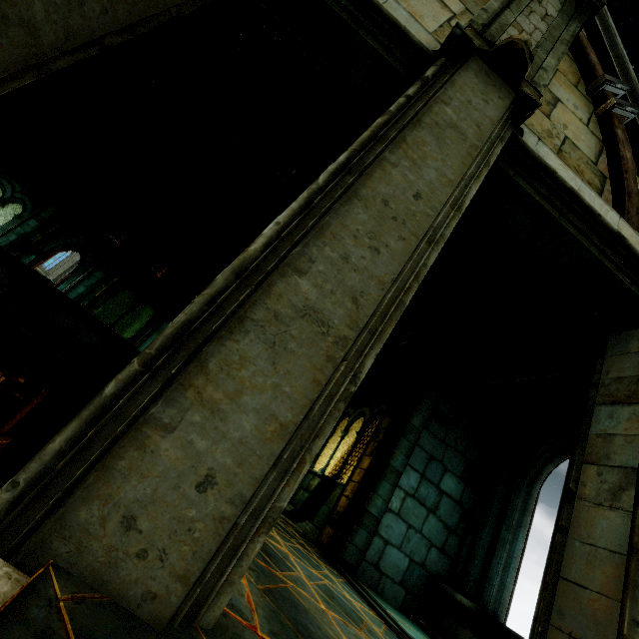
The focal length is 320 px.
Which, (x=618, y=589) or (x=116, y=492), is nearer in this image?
(x=116, y=492)

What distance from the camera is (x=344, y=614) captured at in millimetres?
2729

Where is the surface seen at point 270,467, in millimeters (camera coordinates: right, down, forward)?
(-195, 584, 1259)

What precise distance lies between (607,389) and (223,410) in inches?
154

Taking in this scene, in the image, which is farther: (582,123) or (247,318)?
(582,123)

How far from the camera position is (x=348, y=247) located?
1.63m

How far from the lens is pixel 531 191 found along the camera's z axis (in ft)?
10.00

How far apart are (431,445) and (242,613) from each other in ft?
18.1

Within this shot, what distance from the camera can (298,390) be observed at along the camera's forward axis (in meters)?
1.33

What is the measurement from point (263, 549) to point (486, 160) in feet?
12.5

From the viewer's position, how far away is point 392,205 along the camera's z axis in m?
1.81

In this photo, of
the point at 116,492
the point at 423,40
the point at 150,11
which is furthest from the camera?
the point at 423,40

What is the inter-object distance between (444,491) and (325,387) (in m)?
5.95

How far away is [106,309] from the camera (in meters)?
48.6

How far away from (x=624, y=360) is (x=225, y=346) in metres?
4.10

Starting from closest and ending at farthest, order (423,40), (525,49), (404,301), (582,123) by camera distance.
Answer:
(404,301) → (525,49) → (423,40) → (582,123)

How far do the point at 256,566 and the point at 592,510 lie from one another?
277 centimetres

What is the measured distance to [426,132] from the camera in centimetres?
210

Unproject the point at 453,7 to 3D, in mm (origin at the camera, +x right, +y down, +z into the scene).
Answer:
(1615, -3752, 3842)

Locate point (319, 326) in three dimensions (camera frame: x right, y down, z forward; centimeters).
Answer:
(0, 3, 145)

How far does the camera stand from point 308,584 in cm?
280

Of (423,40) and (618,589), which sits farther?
(423,40)

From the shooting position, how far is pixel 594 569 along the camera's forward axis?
2416mm
